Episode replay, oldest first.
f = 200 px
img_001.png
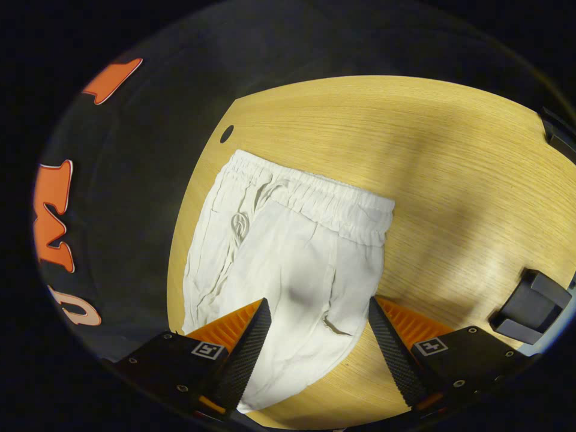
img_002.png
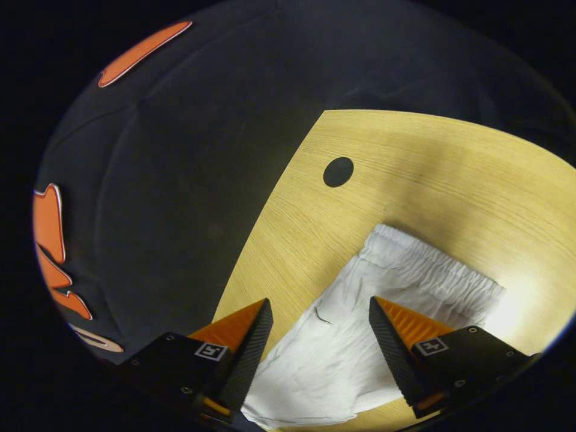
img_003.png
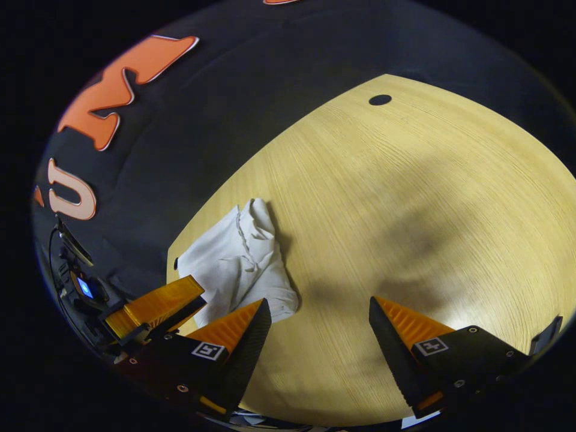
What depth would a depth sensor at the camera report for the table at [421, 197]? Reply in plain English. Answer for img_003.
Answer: Roughly 19.3 cm.
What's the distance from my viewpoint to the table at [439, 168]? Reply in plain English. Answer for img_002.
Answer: The camera is 16.7 cm from the table at [439, 168].
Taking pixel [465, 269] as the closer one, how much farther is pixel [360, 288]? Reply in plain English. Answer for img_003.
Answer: Pixel [360, 288] is 7.4 cm farther back.
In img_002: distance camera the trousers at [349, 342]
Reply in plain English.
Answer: Somewhere near 17.1 cm.
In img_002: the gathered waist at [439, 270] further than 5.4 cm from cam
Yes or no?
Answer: yes
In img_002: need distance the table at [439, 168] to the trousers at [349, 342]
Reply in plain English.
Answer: roughly 25.9 cm
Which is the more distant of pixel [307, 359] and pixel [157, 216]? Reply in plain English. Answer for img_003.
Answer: Probably pixel [157, 216].
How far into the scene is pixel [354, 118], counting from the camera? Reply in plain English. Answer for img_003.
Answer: Depth: 34.1 cm.
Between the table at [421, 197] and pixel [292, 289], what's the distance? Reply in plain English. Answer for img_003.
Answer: Around 22.7 cm, point to point.
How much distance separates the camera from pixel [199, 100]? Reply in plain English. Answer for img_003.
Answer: It's about 34.8 cm away.
